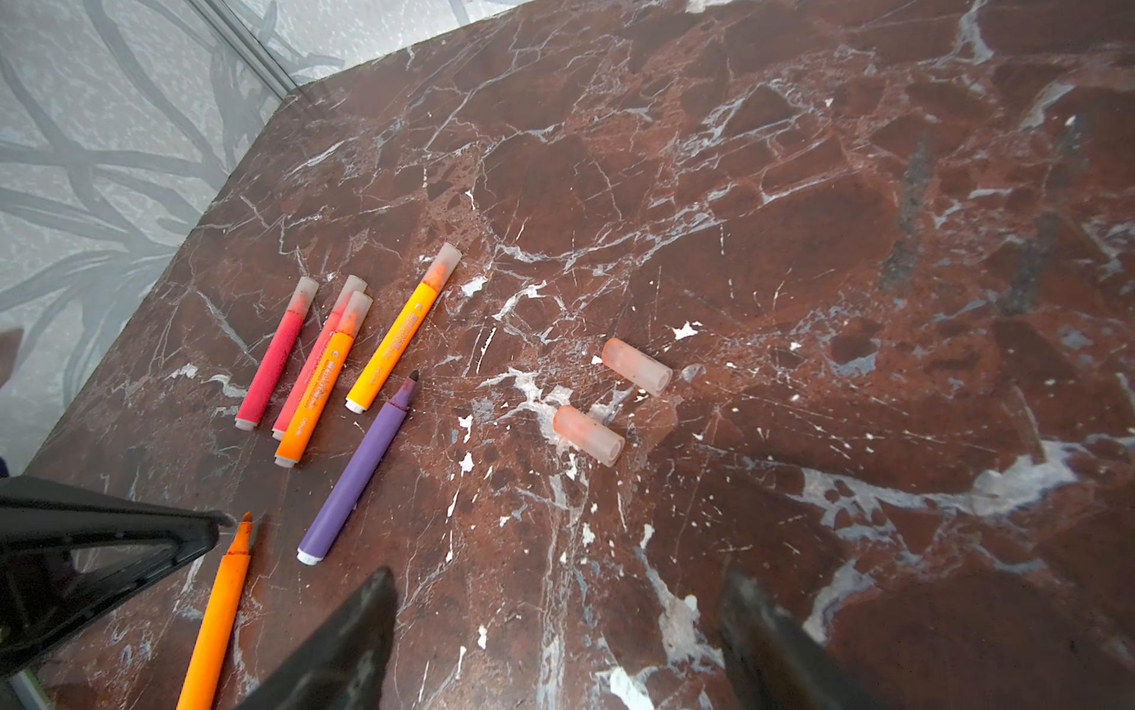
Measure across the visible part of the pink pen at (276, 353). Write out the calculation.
Actual size: about 13.4 cm
Opposite edges: (243, 429), (310, 278)
Size in pixels = sqrt((310 - 243)^2 + (429 - 278)^2) = 165 px
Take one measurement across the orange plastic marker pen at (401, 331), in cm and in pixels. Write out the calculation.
Actual size: about 13.3 cm
Opposite edges: (352, 410), (454, 248)
Size in pixels = sqrt((454 - 352)^2 + (410 - 248)^2) = 191 px
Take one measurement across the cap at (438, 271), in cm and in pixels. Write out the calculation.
Actual size: about 3.5 cm
Opposite edges: (430, 286), (454, 246)
Size in pixels = sqrt((454 - 430)^2 + (286 - 246)^2) = 47 px
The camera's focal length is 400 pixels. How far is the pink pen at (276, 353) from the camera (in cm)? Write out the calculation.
Distance = focal length * actual size / size in pixels = 400 * 13.4 / 165 = 32.5 cm
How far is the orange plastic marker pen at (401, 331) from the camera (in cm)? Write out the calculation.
Distance = focal length * actual size / size in pixels = 400 * 13.3 / 191 = 27.9 cm
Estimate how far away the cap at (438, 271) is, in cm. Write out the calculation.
Distance = focal length * actual size / size in pixels = 400 * 3.5 / 47 = 29.8 cm
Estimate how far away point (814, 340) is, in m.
0.19
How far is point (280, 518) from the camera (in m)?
0.27
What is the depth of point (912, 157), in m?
0.21
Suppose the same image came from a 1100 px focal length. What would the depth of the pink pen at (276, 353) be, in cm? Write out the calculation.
Distance = focal length * actual size / size in pixels = 1100 * 13.4 / 165 = 89.3 cm
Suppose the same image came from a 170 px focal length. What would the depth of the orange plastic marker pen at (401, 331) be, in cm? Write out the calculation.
Distance = focal length * actual size / size in pixels = 170 * 13.3 / 191 = 11.8 cm
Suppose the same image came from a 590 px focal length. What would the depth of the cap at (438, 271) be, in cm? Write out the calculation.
Distance = focal length * actual size / size in pixels = 590 * 3.5 / 47 = 43.9 cm
